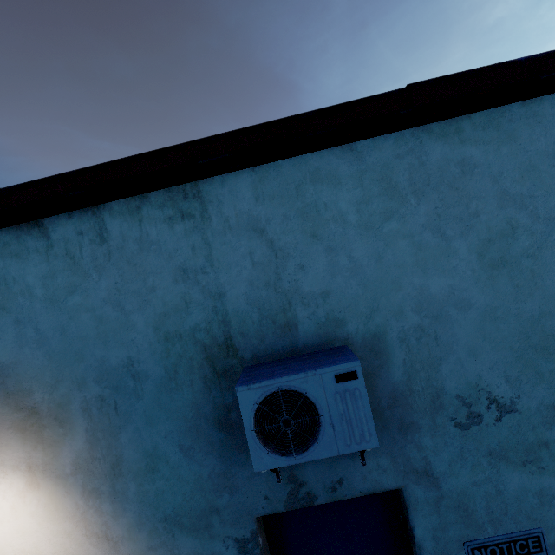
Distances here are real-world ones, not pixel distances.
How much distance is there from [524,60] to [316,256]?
6.57 ft

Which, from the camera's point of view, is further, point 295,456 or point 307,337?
point 307,337

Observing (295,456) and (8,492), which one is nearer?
(295,456)

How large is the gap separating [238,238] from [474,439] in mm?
2307

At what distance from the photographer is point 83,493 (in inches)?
85.2

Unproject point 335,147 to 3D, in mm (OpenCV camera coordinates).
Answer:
(436, -979, 2096)

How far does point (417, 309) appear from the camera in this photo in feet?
6.80

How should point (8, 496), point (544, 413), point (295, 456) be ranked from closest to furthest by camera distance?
point (295, 456) < point (544, 413) < point (8, 496)

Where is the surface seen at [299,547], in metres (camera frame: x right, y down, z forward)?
(0.18, 2.21, 2.27)

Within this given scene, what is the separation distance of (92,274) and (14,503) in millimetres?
1908

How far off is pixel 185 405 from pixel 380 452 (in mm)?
1518

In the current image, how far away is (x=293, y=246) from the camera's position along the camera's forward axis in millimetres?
2105

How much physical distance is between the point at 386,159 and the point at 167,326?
209cm

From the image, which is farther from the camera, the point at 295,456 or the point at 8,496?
the point at 8,496

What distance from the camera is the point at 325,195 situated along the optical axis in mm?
2098

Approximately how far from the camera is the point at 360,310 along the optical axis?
209 cm

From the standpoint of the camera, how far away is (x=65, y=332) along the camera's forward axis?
7.12 feet

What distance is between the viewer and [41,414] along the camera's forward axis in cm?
218

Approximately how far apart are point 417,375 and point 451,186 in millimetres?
1431

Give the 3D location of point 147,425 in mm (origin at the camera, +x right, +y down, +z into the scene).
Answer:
(-1002, 1143, 2145)

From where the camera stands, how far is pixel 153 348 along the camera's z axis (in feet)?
7.04

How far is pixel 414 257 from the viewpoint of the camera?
81.7 inches

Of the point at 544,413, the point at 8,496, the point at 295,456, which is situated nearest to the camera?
the point at 295,456
